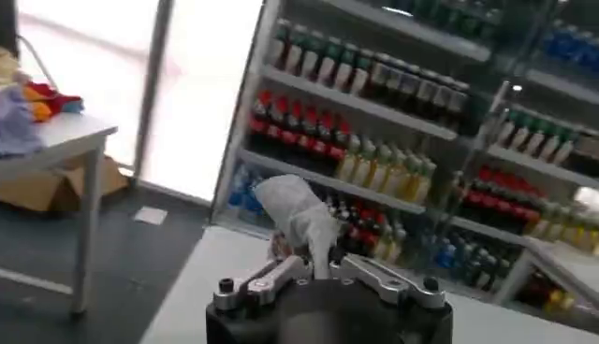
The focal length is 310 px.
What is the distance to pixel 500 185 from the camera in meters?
1.41

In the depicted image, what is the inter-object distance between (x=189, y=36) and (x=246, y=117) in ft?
2.63

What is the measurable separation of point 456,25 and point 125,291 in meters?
1.77

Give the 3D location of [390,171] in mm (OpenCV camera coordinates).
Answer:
(401, -19, 1375)

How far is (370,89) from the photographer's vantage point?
1.32m

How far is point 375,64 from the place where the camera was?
1.28 meters

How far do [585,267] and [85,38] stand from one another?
2.69 m

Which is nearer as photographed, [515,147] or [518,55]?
[518,55]

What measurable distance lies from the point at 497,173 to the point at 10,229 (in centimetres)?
232.1

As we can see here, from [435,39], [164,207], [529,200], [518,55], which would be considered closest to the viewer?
[518,55]

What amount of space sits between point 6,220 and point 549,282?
2.70m

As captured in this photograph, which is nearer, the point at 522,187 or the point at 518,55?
the point at 518,55

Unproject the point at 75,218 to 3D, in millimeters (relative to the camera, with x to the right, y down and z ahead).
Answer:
(-1196, 225, 1626)

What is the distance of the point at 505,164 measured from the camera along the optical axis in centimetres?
166.8

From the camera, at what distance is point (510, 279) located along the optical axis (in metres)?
1.33

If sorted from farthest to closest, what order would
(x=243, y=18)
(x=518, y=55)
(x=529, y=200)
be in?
(x=243, y=18) > (x=529, y=200) > (x=518, y=55)

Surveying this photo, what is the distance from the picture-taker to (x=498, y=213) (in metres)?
1.46

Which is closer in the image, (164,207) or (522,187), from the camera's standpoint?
(522,187)

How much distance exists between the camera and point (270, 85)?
1.57m

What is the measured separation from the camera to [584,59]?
1301 millimetres

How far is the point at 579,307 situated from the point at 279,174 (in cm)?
165.9

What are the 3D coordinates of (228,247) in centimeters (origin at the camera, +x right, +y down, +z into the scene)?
(-13.3, 13.2, 57.1)

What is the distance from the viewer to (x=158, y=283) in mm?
1396
